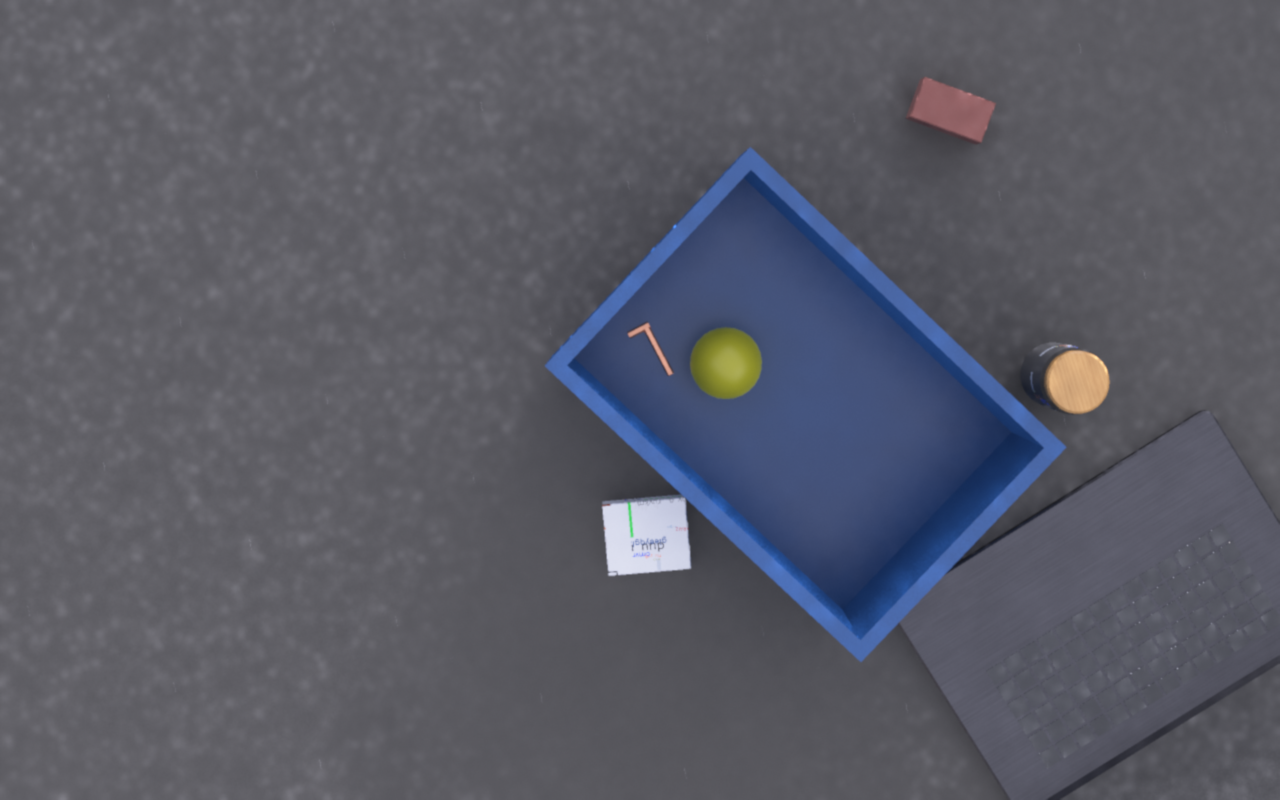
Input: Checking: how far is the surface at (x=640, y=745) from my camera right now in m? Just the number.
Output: 2.13
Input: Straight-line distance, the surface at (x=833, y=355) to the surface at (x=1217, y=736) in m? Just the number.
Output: 0.50
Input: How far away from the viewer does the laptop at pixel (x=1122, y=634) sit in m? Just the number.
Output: 2.11
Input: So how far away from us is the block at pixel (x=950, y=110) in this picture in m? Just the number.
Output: 2.05
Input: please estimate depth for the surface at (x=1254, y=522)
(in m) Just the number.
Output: 2.10
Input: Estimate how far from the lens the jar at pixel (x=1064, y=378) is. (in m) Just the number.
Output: 1.98
